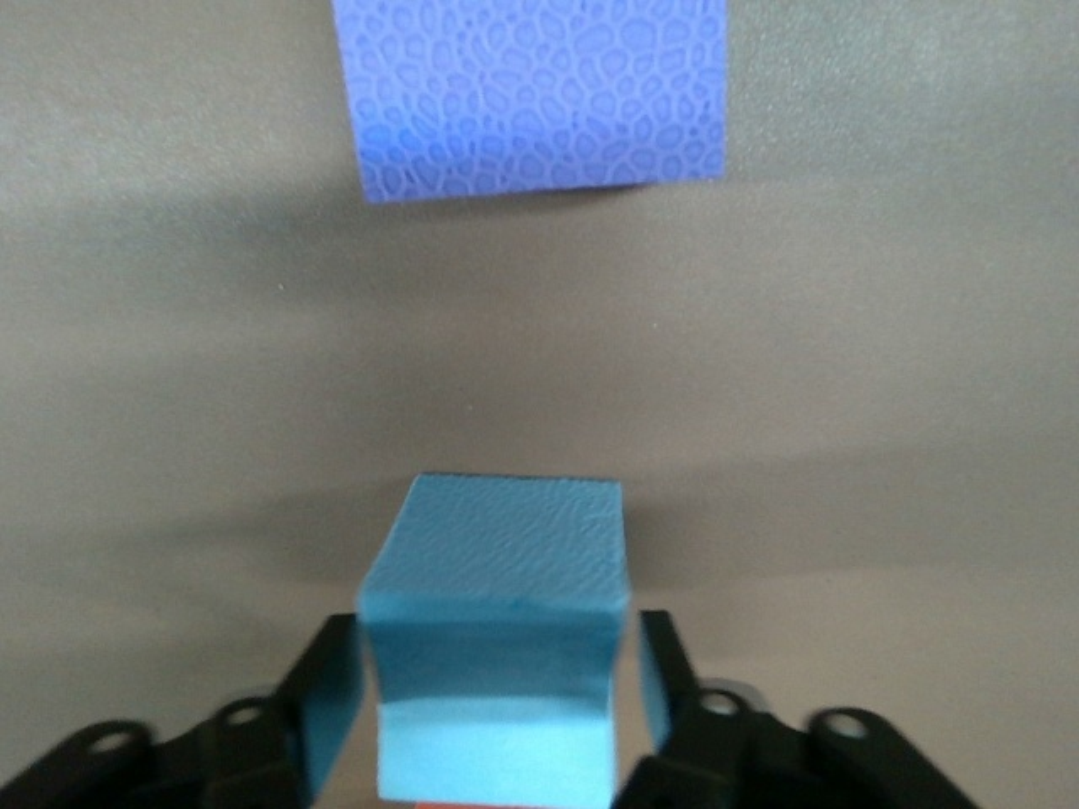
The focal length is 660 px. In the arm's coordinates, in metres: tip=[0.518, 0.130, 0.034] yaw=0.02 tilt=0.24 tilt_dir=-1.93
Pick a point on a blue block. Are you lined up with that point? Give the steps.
Blue block: pixel (491, 651)
Going straight down, the gripper lands at: (500, 644)
Error right in the picture ~ 0.001 m
Error up in the picture ~ 0.016 m
Picture right, in the arm's axes = (cos(yaw), sin(yaw)) = (cos(0.02), sin(0.02)) = (1.000, 0.020)
Picture up, in the arm's axes = (-sin(yaw), cos(yaw)) = (-0.020, 1.000)
Move = error right * picture right + error up * picture up = 0.001 * (1.000, 0.020) + 0.016 * (-0.020, 1.000) = (0.001, 0.016) m
New position = tip + move = (0.518, 0.130) + (0.001, 0.016) = (0.519, 0.146) m
Distance to move = sqrt(0.001**2 + 0.016**2) = 0.016 m
Lined up (within 0.02 m)? 0.016 < 0.02, so yes
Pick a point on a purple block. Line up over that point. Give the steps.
Purple block: pixel (531, 93)
Going straight down, the gripper lands at: (500, 644)
Error right in the picture ~ 0.012 m
Error up in the picture ~ 0.122 m
Picture right, in the arm's axes = (cos(yaw), sin(yaw)) = (cos(0.02), sin(0.02)) = (1.000, 0.020)
Picture up, in the arm's axes = (-sin(yaw), cos(yaw)) = (-0.020, 1.000)
Move = error right * picture right + error up * picture up = 0.012 * (1.000, 0.020) + 0.122 * (-0.020, 1.000) = (0.010, 0.122) m
New position = tip + move = (0.518, 0.130) + (0.010, 0.122) = (0.528, 0.252) m
Distance to move = sqrt(0.010**2 + 0.122**2) = 0.122 m
Lined up before moving (within 0.02 m)? 0.122 >= 0.02, so no
